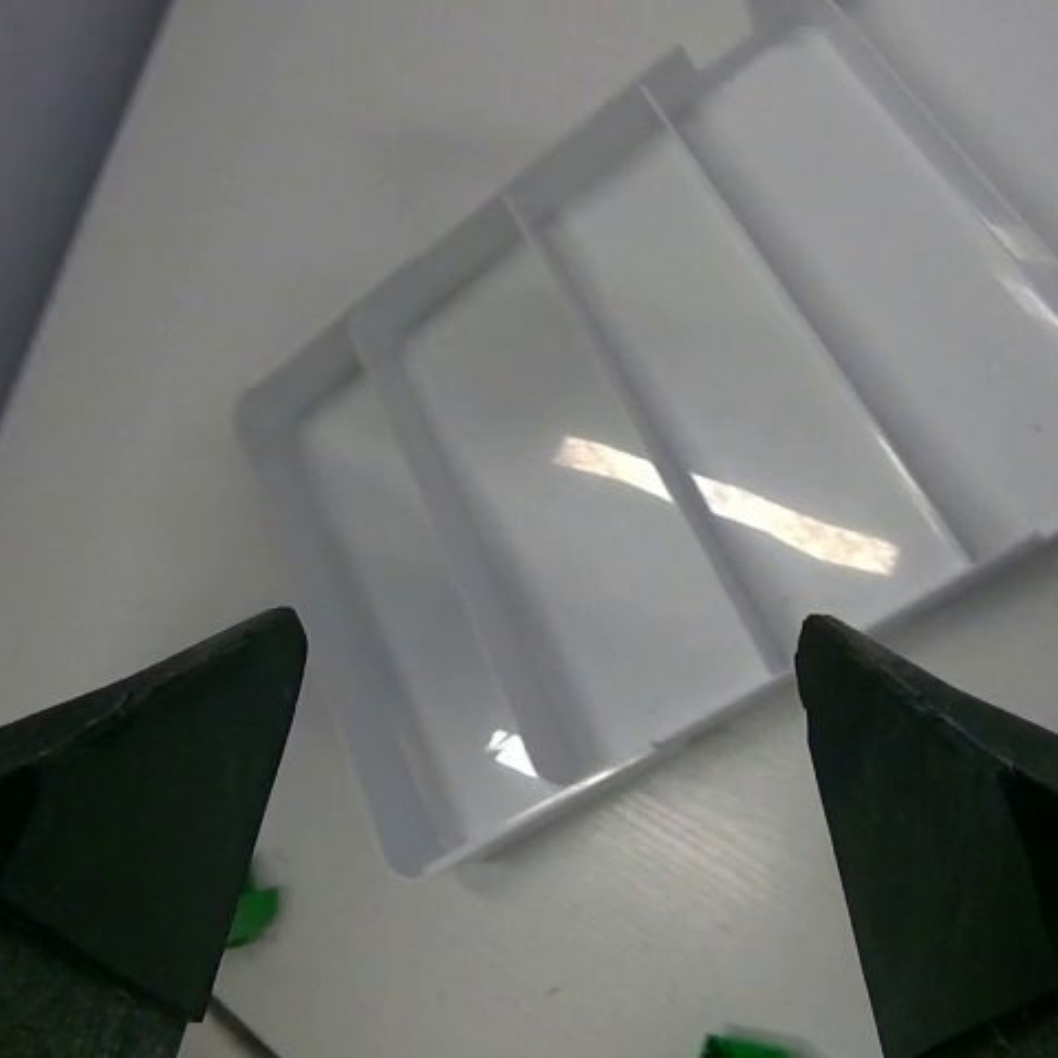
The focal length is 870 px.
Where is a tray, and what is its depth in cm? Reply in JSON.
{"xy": [748, 369], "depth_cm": 36.9}
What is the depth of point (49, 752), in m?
0.085
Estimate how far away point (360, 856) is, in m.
0.417
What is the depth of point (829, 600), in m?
0.340
